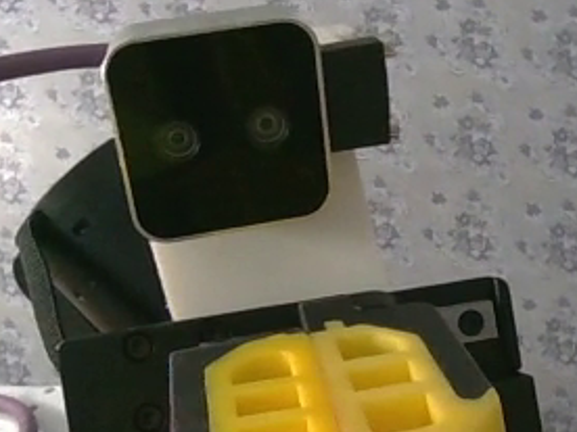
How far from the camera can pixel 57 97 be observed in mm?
758

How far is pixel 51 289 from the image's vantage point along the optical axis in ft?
0.829

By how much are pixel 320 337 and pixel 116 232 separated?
0.366 ft

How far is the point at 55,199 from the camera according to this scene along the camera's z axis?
246 millimetres

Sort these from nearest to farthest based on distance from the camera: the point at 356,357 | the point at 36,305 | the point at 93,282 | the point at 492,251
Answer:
the point at 356,357, the point at 93,282, the point at 36,305, the point at 492,251

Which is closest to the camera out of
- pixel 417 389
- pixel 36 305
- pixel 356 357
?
pixel 417 389

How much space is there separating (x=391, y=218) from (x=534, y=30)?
0.695 ft

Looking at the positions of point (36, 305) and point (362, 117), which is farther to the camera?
point (36, 305)

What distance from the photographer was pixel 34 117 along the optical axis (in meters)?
0.759

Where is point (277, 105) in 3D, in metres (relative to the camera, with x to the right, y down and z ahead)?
(-0.002, -0.023, 0.169)

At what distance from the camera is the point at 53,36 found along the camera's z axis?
0.756 m

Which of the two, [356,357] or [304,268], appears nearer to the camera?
[356,357]

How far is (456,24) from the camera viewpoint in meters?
0.744

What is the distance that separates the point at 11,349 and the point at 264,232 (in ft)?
2.133

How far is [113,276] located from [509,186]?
1.850ft

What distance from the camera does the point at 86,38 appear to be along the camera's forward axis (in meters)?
0.755

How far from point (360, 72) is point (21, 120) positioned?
647 mm

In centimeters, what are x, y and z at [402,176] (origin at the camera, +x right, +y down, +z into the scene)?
(10.4, -3.6, 74.9)

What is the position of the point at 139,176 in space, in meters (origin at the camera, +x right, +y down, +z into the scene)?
(-0.031, -0.008, 0.171)

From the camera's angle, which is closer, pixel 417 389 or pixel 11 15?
pixel 417 389

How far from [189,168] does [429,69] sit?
1.986 feet

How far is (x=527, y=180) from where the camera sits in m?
0.745

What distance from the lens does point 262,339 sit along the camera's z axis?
15.2 centimetres
